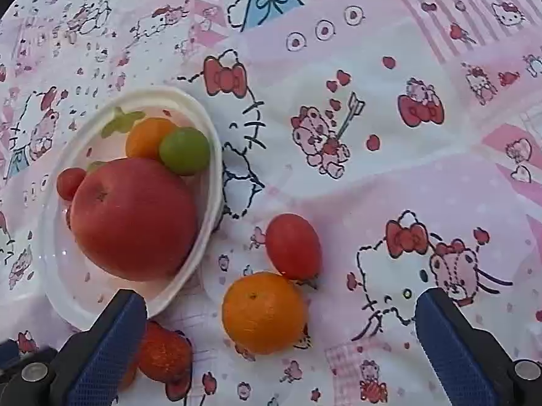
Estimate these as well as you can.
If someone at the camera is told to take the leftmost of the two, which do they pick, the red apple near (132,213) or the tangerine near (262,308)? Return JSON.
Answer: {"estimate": "the red apple"}
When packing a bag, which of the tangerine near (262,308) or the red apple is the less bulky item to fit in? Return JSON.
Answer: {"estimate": "the tangerine"}
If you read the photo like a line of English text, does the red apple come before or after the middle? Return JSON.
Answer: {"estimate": "before"}
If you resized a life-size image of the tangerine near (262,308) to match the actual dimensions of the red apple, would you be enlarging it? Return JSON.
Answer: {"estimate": "yes"}
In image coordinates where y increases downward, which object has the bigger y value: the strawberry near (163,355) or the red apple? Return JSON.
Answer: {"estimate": "the strawberry"}
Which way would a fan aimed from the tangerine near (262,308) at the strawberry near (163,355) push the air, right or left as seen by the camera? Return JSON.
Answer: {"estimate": "left"}
